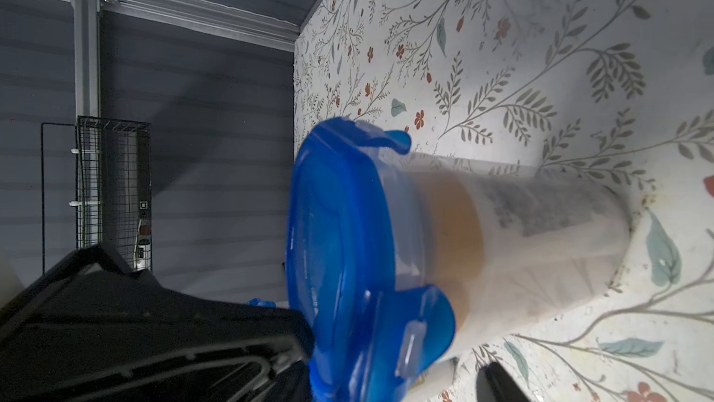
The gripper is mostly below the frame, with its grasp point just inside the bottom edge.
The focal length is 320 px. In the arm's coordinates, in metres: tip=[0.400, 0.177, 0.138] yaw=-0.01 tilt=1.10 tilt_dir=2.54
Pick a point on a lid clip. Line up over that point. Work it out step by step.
Lid clip: pixel (420, 328)
Going straight down, the gripper lands at: (621, 314)
Error right in the picture ~ 0.012 m (measured in the arm's xy plane; from this camera angle, the point appears left of the landing spot)
Error up in the picture ~ 0.017 m (measured in the arm's xy plane; from this camera angle, the point appears below the landing spot)
Picture right, in the arm's axes = (cos(yaw), sin(yaw)) = (cos(-0.01), sin(-0.01)) = (1.000, -0.010)
Picture up, in the arm's axes = (-sin(yaw), cos(yaw)) = (0.010, 1.000)
Move = error right * picture right + error up * picture up = 0.012 * (1.000, -0.010) + 0.017 * (0.010, 1.000) = (0.012, 0.017) m
New position = tip + move = (0.400, 0.177) + (0.012, 0.017) = (0.412, 0.194) m
Length of the move = sqrt(0.012**2 + 0.017**2) = 0.021 m
Lined up to begin with (within 0.02 m)? 0.021 >= 0.02, so no
